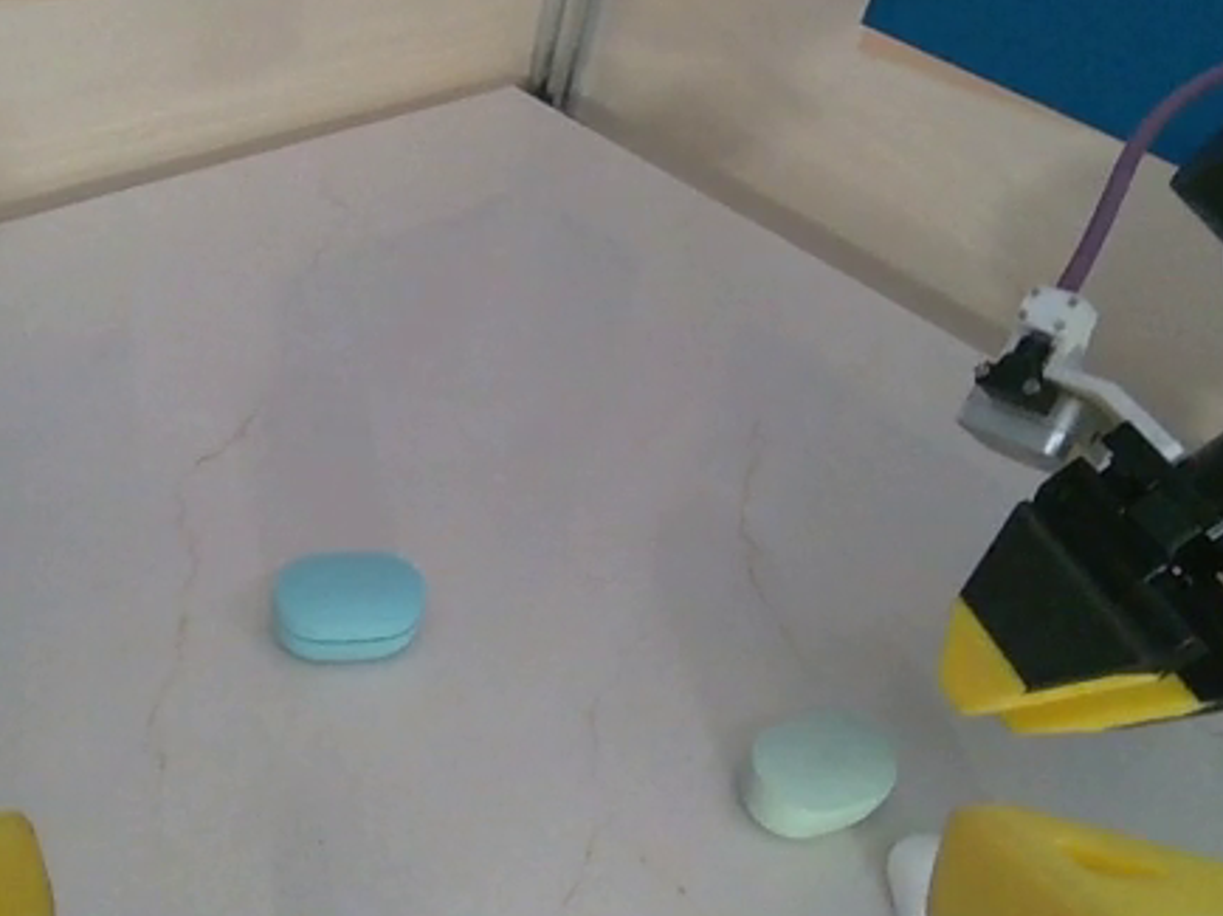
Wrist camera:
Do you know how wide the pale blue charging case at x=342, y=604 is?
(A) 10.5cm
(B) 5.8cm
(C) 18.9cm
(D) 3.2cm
(B)
